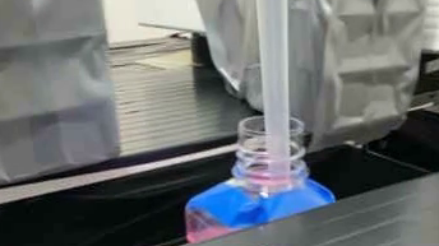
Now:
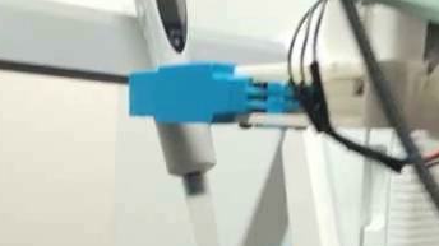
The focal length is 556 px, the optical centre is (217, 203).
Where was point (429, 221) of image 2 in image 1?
out of view
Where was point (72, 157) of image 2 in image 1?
out of view
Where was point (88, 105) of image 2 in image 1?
out of view
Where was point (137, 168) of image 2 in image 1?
out of view
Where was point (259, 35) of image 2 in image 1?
out of view
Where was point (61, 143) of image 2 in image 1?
out of view
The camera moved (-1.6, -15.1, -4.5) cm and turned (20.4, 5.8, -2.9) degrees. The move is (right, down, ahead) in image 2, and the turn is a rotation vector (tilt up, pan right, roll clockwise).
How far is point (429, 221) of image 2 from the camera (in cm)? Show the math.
In image 1: out of view, so can't triangulate
Depth ≈ 48.7 cm
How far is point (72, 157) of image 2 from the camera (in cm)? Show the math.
In image 1: out of view, so can't triangulate
Depth ≈ 94.4 cm
